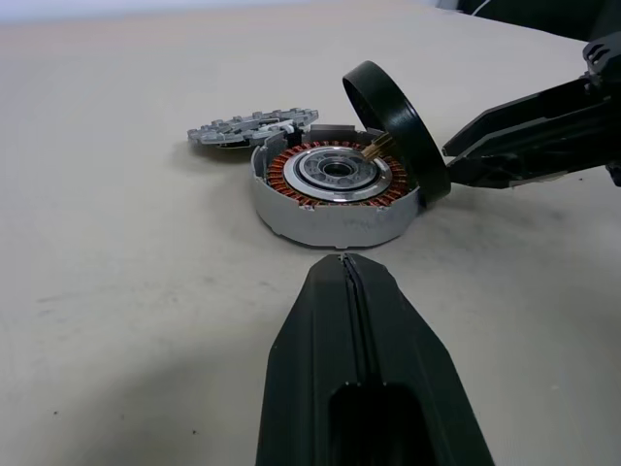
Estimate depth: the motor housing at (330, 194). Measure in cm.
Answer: 18.9 centimeters
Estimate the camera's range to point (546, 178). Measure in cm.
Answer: 17.9 centimeters
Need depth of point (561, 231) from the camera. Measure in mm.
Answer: 208 millimeters
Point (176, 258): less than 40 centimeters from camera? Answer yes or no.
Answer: Yes
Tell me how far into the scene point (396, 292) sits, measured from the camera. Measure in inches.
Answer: 3.0 inches
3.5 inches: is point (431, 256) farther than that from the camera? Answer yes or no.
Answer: Yes
